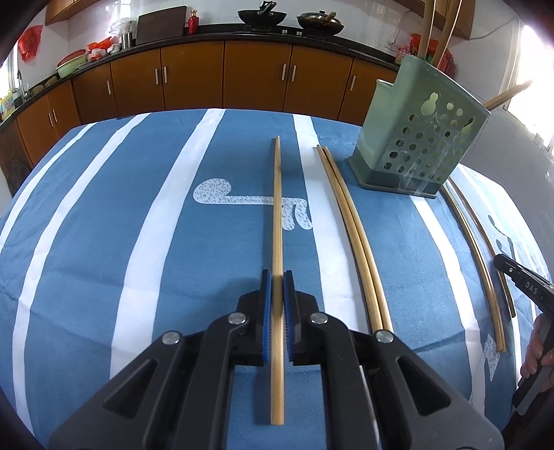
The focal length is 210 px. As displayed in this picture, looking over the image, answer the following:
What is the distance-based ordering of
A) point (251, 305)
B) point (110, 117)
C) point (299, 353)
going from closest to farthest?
point (299, 353) → point (251, 305) → point (110, 117)

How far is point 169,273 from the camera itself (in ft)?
0.408

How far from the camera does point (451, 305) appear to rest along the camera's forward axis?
0.130 metres

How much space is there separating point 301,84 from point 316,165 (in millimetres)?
1173

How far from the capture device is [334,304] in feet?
0.414

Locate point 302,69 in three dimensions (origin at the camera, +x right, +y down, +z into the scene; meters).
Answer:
(0.152, -0.921, 1.000)

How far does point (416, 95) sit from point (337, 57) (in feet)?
4.043

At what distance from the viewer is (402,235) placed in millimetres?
173

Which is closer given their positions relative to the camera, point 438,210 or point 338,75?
point 438,210

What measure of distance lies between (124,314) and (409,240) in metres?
0.234

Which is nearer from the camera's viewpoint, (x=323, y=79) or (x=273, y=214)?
(x=273, y=214)

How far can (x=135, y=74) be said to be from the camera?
83.2 centimetres

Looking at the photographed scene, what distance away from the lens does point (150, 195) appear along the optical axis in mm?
164

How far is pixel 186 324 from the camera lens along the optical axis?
106mm

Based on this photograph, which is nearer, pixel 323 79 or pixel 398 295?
pixel 398 295

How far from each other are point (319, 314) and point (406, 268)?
0.374 feet

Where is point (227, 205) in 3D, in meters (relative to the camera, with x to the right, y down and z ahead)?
(-0.039, -0.017, 0.168)

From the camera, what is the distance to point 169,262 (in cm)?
12.9

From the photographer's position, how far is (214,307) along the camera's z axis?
116 mm

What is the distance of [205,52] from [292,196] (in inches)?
48.32

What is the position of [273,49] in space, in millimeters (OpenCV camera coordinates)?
(-18, -989, 890)

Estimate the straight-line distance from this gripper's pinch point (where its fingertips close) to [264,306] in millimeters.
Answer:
44

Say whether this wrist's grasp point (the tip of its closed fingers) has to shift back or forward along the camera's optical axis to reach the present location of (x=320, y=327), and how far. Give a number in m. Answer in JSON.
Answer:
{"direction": "back", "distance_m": 0.058}

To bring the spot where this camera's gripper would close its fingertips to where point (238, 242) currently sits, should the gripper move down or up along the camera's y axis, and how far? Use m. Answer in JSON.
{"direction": "up", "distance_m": 0.024}

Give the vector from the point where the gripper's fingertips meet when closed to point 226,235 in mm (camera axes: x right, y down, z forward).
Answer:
(-35, -28, 19)

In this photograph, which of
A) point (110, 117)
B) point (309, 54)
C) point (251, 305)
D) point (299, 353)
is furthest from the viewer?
point (110, 117)

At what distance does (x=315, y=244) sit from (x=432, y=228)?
0.144m
